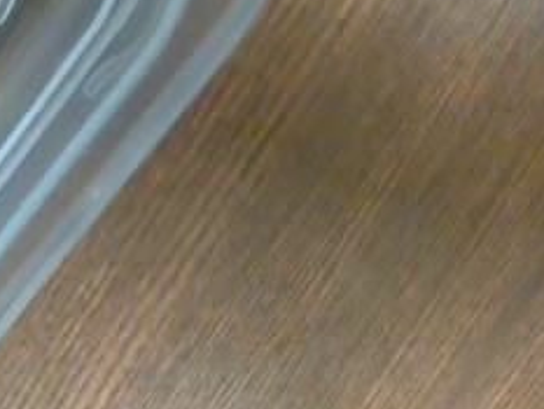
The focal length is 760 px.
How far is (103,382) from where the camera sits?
0.578 ft

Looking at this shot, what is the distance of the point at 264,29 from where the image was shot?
0.16 metres

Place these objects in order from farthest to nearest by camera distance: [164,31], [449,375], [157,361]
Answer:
[449,375]
[157,361]
[164,31]

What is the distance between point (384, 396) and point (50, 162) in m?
0.10

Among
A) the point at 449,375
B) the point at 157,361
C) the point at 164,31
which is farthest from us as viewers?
the point at 449,375

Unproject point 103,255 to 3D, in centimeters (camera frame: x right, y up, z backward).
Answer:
(-3.8, -1.2, -16.7)

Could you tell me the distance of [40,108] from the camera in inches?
6.06

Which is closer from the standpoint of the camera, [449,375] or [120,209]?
[120,209]

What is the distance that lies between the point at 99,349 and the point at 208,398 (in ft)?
0.10

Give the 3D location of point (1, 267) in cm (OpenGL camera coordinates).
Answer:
(-6.0, -1.4, -16.2)

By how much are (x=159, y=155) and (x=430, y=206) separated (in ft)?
0.21

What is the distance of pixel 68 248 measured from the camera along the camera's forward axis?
0.539 ft

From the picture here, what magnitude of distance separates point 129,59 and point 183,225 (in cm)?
3.8

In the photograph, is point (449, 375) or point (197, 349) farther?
point (449, 375)

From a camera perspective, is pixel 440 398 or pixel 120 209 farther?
pixel 440 398

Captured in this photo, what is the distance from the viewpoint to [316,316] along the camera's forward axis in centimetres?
18.5

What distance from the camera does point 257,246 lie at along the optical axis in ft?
0.57

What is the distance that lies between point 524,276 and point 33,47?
130 mm

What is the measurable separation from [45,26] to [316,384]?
10.7cm

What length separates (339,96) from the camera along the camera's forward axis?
16.9 cm

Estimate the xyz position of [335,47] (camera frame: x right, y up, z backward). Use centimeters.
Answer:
(1.3, 3.3, -16.6)

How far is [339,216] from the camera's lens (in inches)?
7.02

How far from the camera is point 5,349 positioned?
6.59 inches
